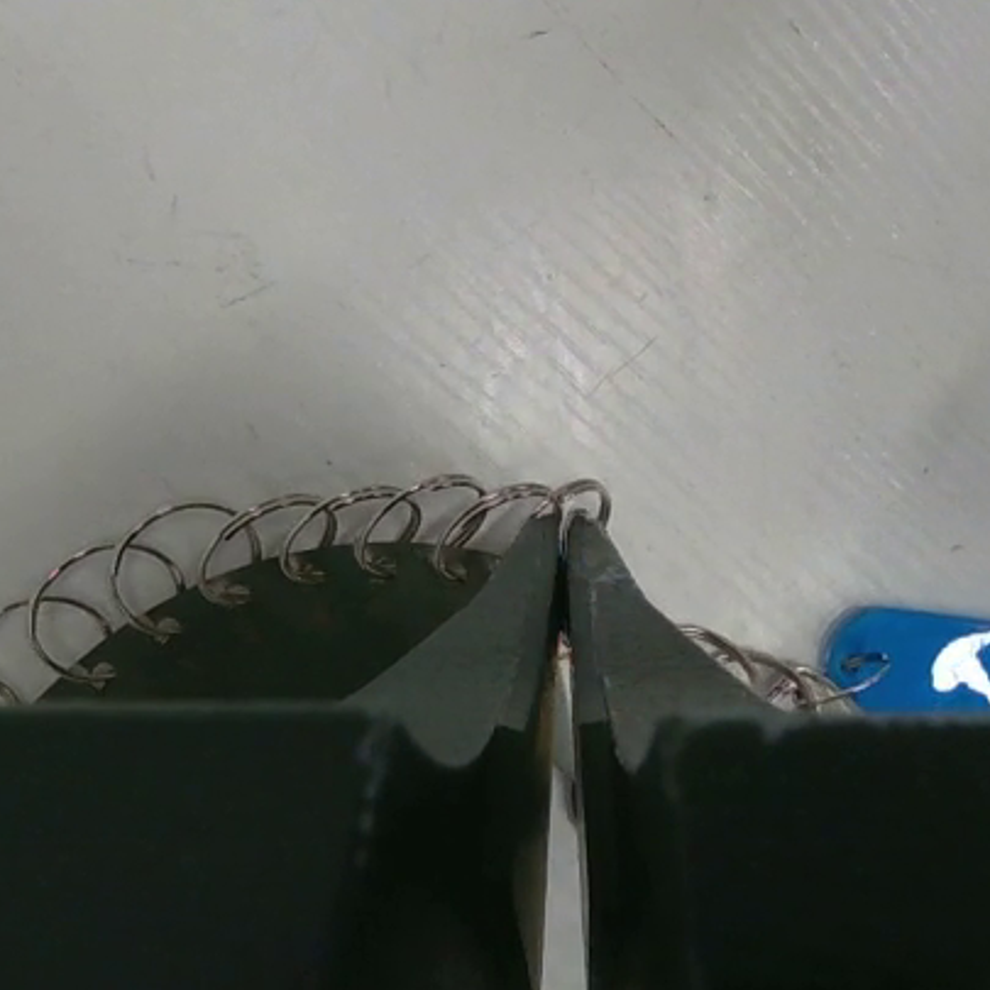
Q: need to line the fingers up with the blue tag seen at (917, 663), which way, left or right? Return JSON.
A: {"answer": "right"}
